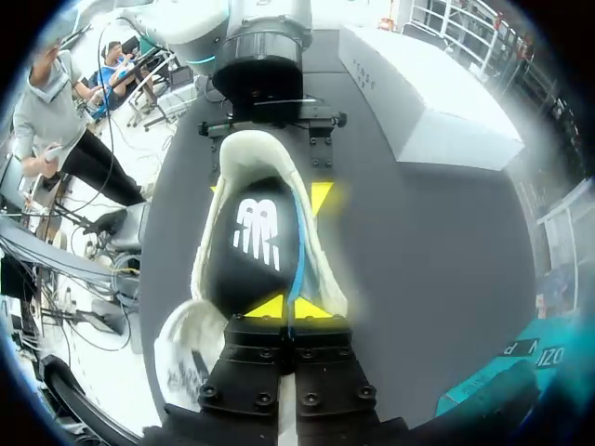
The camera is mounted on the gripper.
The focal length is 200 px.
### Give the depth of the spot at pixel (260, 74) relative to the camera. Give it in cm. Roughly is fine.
10 centimeters

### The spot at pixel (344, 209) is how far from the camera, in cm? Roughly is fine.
22 centimeters

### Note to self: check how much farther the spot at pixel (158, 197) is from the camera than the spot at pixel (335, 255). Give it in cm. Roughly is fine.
5 centimeters

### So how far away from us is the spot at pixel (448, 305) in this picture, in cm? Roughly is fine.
16 centimeters

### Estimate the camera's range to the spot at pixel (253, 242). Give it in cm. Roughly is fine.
13 centimeters

